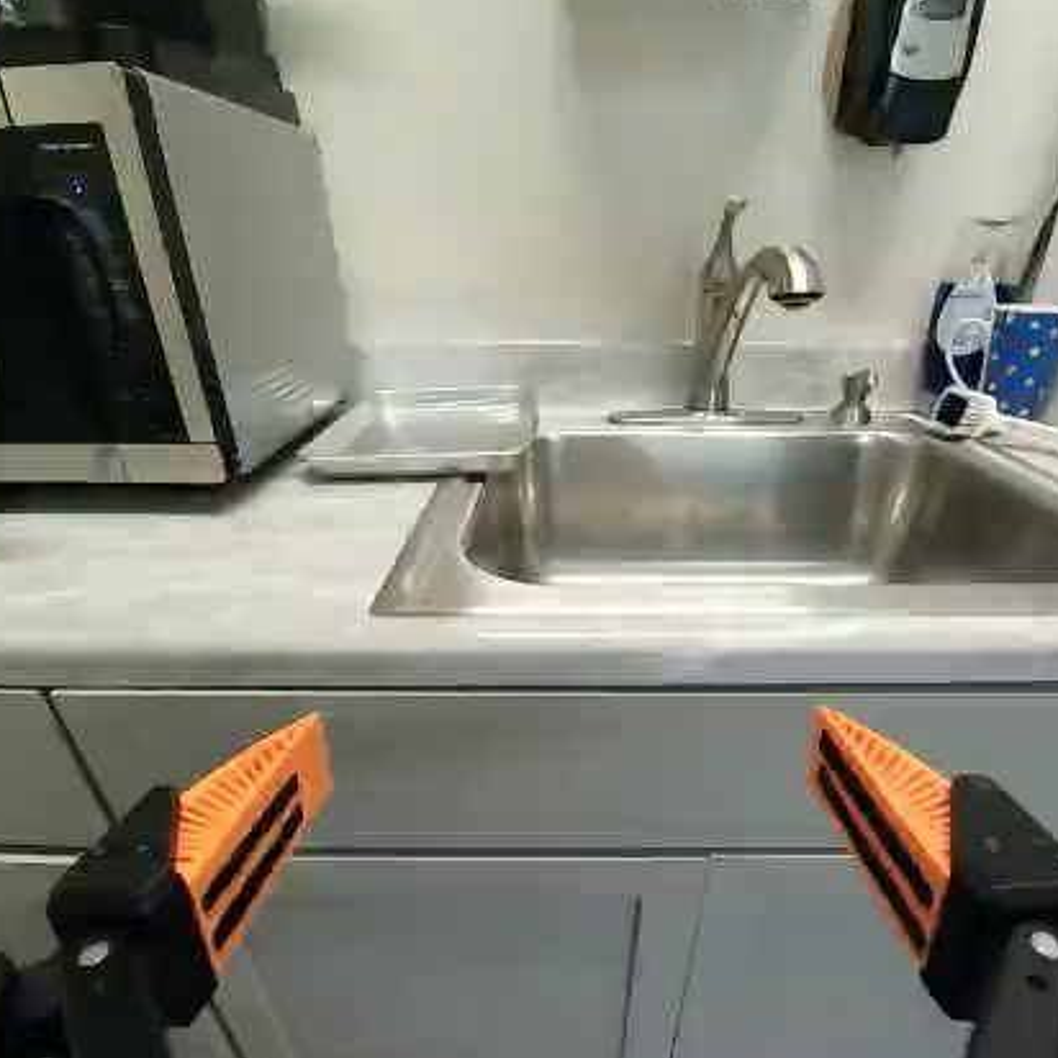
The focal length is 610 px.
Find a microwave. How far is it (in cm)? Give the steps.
Pixel: (124, 219)
Edge pixels: (37, 68), (37, 481)
Apparent size = 481 - 68 = 413 px
Actual size: about 30.3 cm
Depth = focal length * actual size / apparent size = 610 * 30.3 / 413 = 44.8 cm
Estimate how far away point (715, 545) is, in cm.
82.8
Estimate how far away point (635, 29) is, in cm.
70.3
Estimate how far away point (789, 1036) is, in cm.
59.4
